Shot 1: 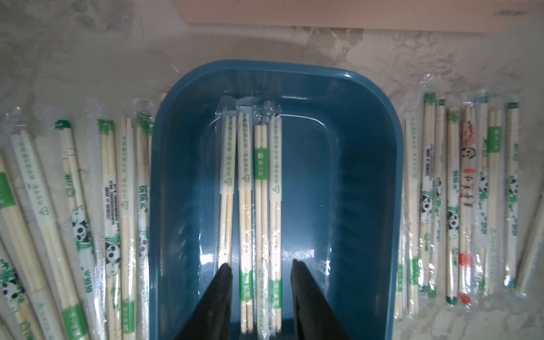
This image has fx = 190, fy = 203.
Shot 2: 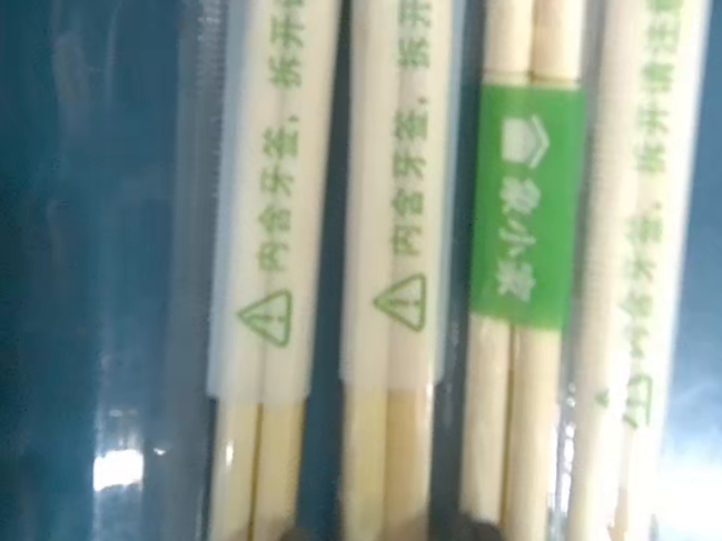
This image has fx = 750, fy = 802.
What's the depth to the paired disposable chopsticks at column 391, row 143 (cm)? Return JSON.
{"answer_cm": 8.2}
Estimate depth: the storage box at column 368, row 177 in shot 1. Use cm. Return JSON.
{"answer_cm": 15.4}
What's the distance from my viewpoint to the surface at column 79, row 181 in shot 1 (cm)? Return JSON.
{"answer_cm": 16.3}
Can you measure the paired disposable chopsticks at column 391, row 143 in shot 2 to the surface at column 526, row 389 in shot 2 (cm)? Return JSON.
{"answer_cm": 3.1}
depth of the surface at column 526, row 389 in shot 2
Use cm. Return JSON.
{"answer_cm": 8.9}
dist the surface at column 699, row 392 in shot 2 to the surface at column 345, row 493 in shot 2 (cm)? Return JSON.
{"answer_cm": 4.5}
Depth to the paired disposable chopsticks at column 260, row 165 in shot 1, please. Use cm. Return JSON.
{"answer_cm": 16.8}
